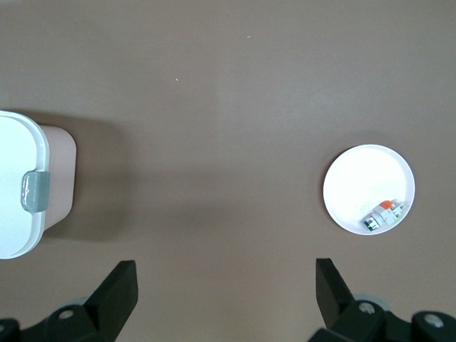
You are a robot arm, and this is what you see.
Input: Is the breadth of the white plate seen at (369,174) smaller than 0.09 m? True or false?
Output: False.
